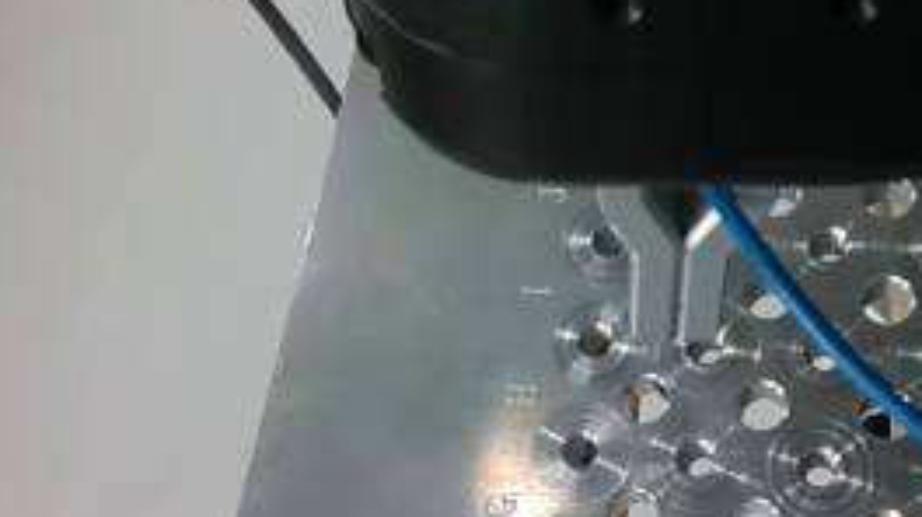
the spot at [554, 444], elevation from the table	0.0 inches
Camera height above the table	6.9 inches
